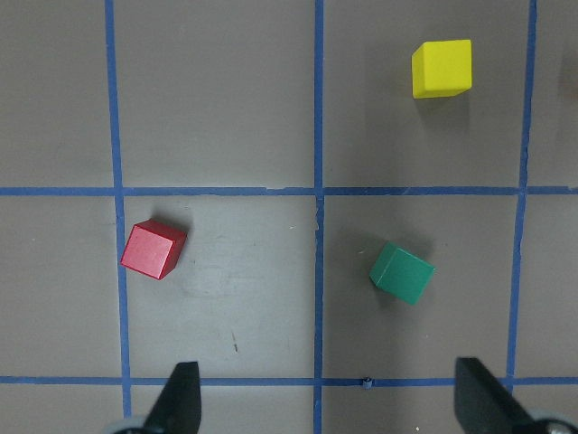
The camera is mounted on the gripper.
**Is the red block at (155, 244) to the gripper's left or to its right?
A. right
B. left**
B

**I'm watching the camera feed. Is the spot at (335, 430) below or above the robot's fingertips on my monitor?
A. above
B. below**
B

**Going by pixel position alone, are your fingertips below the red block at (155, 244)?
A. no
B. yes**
B

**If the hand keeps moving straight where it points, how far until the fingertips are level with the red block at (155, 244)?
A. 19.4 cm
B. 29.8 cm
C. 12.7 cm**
B

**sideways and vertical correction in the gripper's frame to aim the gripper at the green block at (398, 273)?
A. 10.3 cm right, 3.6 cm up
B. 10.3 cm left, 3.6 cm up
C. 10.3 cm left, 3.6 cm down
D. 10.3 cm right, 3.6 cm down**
D

